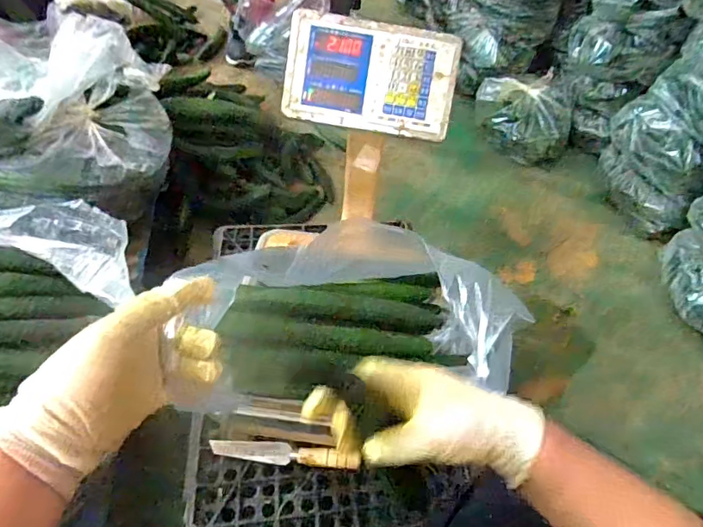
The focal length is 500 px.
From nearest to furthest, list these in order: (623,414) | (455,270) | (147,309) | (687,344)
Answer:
(147,309) < (455,270) < (623,414) < (687,344)

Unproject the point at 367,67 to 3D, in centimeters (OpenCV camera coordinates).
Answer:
(2.4, -28.0, 70.8)

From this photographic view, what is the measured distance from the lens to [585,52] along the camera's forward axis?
4.803ft

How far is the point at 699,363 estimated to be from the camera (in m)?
1.09

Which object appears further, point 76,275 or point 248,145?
point 248,145

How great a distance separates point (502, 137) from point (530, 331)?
2.219 feet

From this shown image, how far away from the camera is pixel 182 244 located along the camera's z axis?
124.2 centimetres

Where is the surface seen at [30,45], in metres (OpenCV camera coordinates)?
(-0.737, -0.504, 1.194)

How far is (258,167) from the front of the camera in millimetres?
1256

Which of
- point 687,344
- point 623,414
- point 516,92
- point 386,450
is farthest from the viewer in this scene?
point 516,92

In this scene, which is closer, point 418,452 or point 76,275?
point 418,452

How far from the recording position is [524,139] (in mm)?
1530

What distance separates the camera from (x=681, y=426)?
3.577 feet

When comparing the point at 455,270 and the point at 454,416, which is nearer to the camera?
the point at 454,416

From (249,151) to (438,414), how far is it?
1047 millimetres

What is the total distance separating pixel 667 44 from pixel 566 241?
60.5 cm

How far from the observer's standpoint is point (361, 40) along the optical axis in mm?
700

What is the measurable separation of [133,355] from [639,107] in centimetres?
146.3

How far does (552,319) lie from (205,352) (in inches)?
39.05

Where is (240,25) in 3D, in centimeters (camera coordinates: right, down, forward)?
(-36.3, -79.0, 167.1)

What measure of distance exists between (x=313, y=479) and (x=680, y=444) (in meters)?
0.91

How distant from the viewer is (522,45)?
166.0 centimetres

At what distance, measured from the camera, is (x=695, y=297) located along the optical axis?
1088 mm
